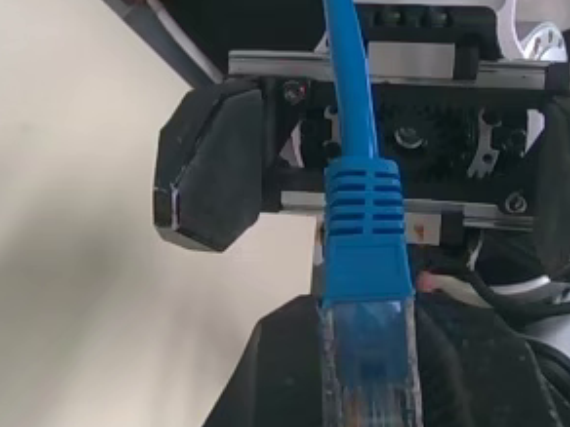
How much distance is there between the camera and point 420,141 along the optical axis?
18.0cm

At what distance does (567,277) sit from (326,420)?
0.092m

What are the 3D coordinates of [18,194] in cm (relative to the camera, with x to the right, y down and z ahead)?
(-13.5, -1.0, 39.6)

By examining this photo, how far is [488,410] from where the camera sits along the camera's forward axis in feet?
0.228

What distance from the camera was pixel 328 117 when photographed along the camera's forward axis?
18.3 cm

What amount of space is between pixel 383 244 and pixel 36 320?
0.276 metres

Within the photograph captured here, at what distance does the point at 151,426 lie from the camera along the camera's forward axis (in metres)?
0.354

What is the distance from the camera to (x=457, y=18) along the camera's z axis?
0.564 ft

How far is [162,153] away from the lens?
15.2cm

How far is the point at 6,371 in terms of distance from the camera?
309 mm

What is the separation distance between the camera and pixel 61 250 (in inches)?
15.38

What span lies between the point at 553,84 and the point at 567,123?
2.2cm

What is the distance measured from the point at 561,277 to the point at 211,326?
324 millimetres

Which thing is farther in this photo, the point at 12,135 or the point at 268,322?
the point at 12,135

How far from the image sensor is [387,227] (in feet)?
0.335

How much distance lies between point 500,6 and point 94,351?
0.847 feet

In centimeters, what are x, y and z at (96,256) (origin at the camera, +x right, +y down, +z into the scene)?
(-10.0, 2.3, 41.2)

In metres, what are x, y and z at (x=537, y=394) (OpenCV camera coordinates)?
(0.024, 0.017, 0.072)
